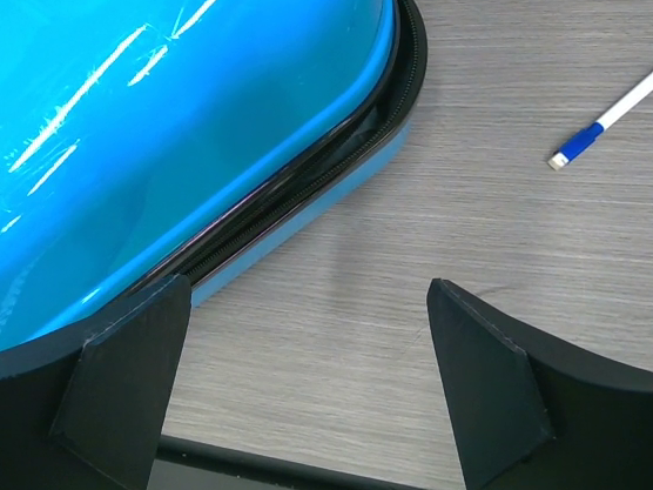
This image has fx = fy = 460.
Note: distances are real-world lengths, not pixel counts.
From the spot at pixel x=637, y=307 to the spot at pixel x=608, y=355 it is 3.8 cm.
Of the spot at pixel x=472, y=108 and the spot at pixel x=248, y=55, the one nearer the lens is the spot at pixel x=248, y=55.
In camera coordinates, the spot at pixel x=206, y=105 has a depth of 17.3 cm.
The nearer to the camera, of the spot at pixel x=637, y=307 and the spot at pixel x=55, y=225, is the spot at pixel x=55, y=225.
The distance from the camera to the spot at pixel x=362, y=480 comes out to 35.4 cm.
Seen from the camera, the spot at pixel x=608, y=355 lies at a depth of 32.3 cm.
